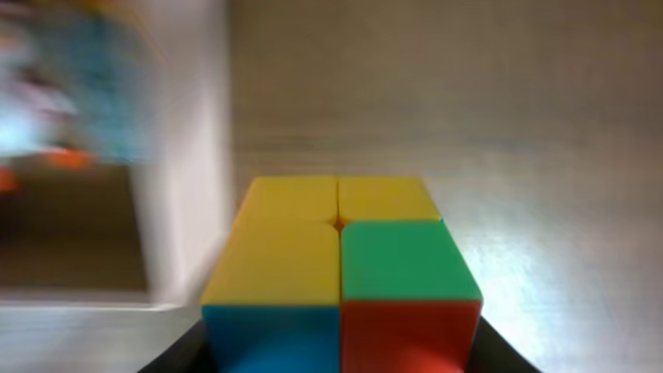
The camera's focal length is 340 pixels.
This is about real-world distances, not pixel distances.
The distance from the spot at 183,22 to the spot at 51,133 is 14.6 centimeters.
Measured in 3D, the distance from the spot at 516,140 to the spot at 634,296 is 17.8 centimeters.
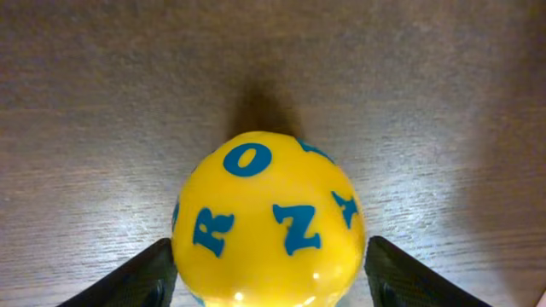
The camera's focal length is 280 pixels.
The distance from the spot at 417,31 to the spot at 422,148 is 5.1 centimeters.
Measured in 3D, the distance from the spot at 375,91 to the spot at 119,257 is 15.5 centimeters.
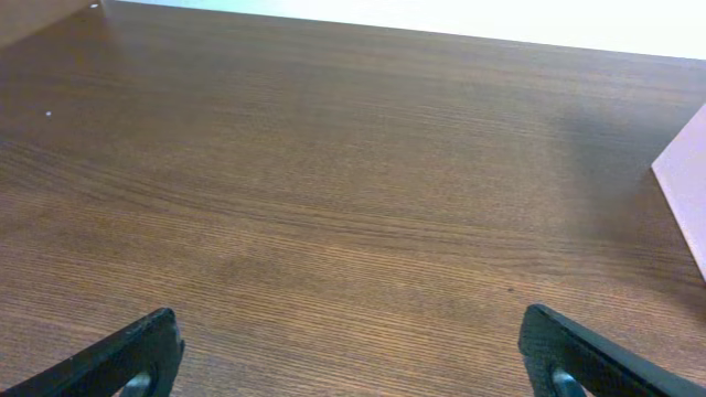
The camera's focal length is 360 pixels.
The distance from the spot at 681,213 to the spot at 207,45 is 56.7 centimeters.
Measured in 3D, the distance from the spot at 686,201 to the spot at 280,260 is 32.7 centimeters.
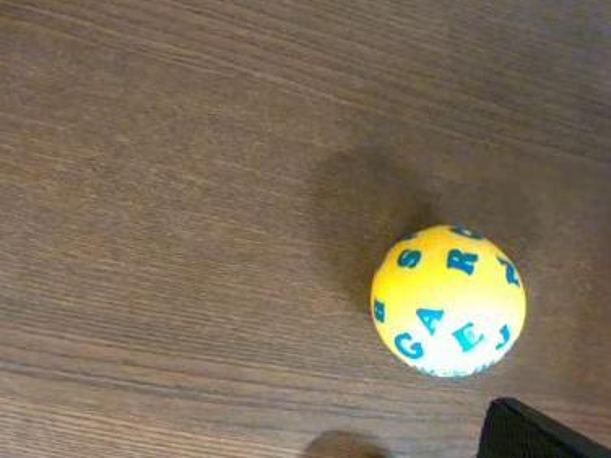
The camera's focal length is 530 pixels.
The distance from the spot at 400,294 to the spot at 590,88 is 18.6 centimeters.
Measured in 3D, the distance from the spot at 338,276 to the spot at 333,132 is 7.5 centimeters.
